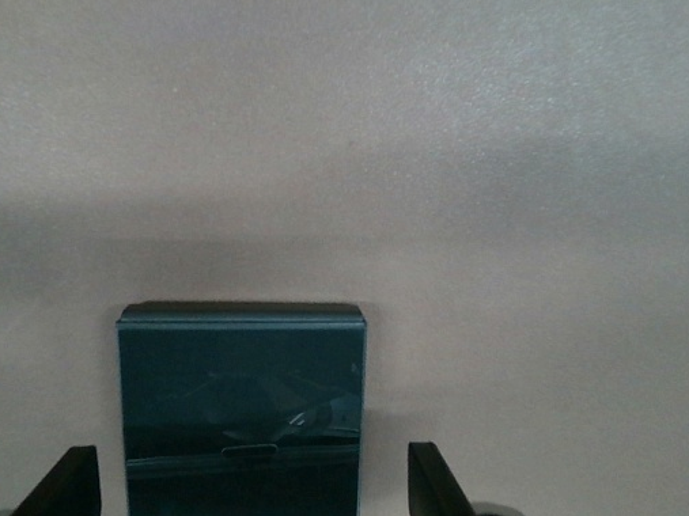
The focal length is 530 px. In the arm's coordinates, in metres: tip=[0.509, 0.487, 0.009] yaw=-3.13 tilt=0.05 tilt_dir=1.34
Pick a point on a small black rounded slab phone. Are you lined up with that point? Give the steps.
Small black rounded slab phone: pixel (242, 431)
Where the gripper would land: (254, 454)
Gap right in the picture ≈ -0.003 m
Gap up in the picture ≈ 0.011 m
Picture right, in the arm's axes = (cos(yaw), sin(yaw)) = (cos(-3.13), sin(-3.13)) = (-1.000, -0.012)
Picture up, in the arm's axes = (-sin(yaw), cos(yaw)) = (0.012, -1.000)
Move = gap right × picture right + gap up × picture up = -0.003 × (-1.000, -0.012) + 0.011 × (0.012, -1.000) = (0.003, -0.011) m
New position = tip + move = (0.509, 0.487) + (0.003, -0.011) = (0.512, 0.476) m
Length of the move = √(0.003² + (-0.011)²) = 0.011 m
Lined up (within 0.02 m)? 0.011 < 0.02, so yes
